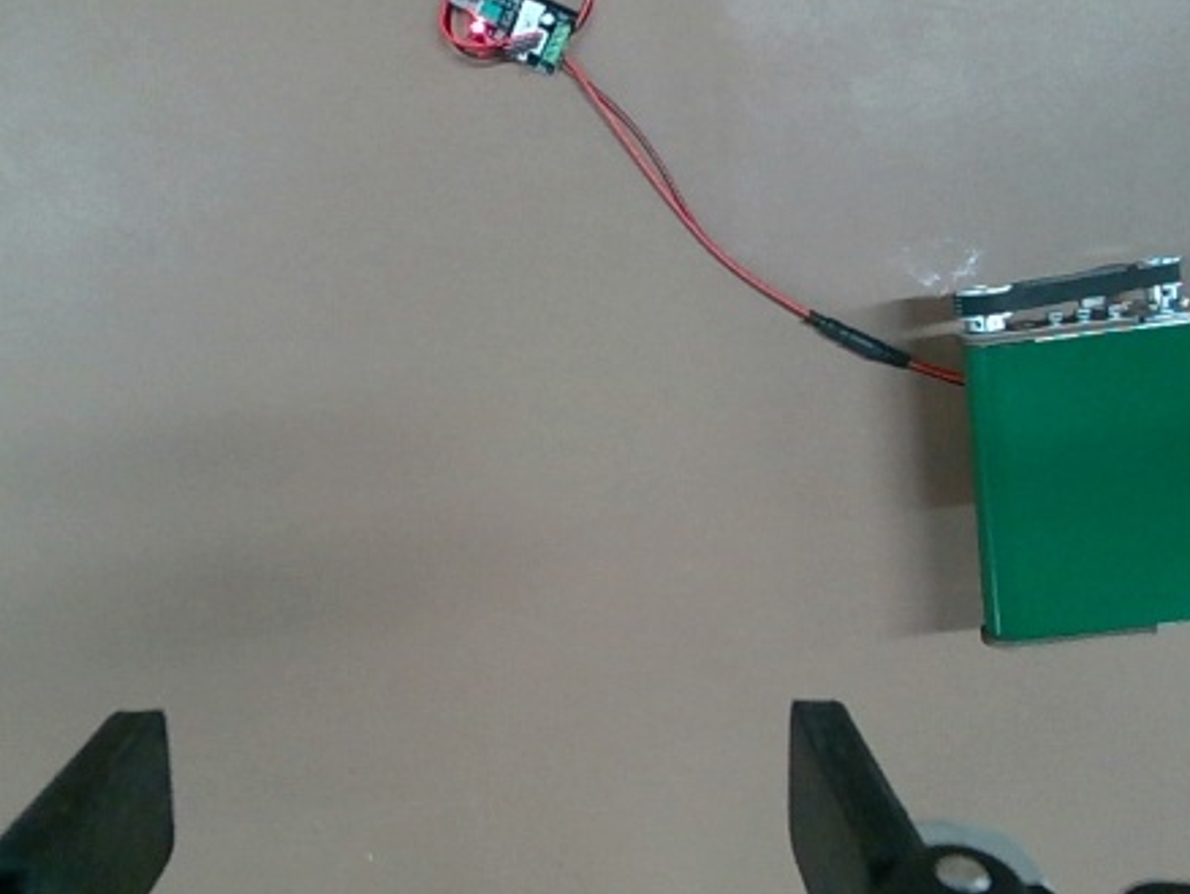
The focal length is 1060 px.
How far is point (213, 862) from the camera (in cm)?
61.8
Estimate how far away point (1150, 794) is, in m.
0.598
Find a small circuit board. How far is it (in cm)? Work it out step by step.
Location: (533, 23)
Endpoints: (478, 6), (565, 44)
Size in the image = sqrt((565 - 478)^2 + (44 - 6)^2) = 95 px
Physical size ≈ 4.9 cm
Distance from the camera = focal length * physical size / size in the image = 1060 * 4.9 / 95 = 54.7 cm
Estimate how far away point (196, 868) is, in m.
0.618
